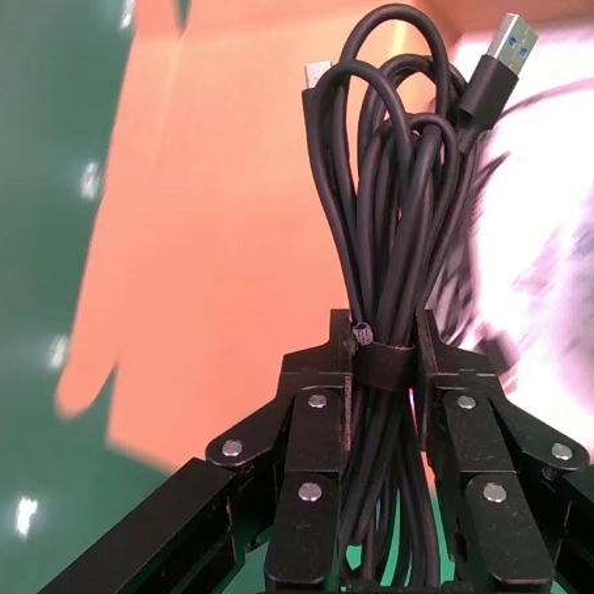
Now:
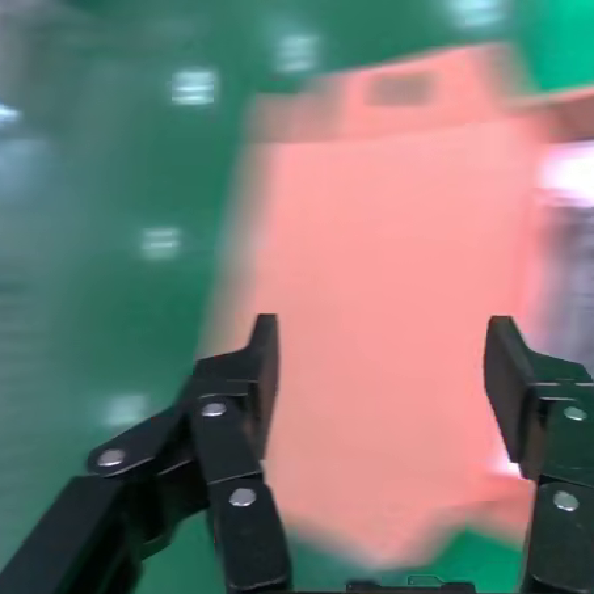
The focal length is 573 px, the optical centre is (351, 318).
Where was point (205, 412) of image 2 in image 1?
on the gripper
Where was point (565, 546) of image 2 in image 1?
on the gripper
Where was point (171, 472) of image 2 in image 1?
on the gripper
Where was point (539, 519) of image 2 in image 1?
on the gripper
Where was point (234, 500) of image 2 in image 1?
on the gripper
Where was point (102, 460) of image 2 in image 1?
on the gripper
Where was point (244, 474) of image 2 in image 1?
on the gripper
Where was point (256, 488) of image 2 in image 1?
on the gripper
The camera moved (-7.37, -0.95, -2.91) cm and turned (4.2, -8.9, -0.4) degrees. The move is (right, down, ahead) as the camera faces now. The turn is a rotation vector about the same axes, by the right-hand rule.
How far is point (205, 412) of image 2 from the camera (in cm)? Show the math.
Match in image 1: it moves with the camera, so can't triangulate
Depth by eye ≈ 11.6 cm
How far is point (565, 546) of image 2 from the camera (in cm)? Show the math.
Match in image 1: it moves with the camera, so can't triangulate
Depth by eye ≈ 8.4 cm
